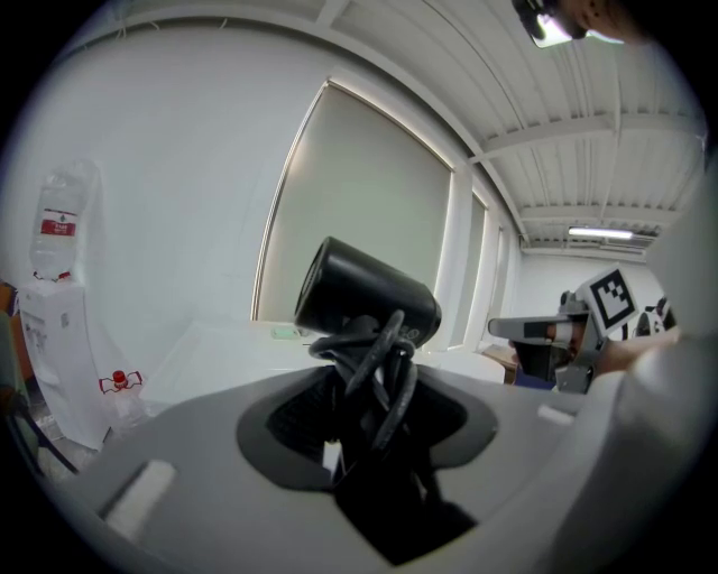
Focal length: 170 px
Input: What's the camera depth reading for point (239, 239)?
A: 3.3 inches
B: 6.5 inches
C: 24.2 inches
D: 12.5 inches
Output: C
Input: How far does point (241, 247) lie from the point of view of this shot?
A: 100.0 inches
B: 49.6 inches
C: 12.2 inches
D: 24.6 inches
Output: D
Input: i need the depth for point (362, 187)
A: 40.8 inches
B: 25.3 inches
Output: A
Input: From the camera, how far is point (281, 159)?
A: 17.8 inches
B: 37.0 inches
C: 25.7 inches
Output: C
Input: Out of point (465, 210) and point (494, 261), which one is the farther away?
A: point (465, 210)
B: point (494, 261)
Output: B
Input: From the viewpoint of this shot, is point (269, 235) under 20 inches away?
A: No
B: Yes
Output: A
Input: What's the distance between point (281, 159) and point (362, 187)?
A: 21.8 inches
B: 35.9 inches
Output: A
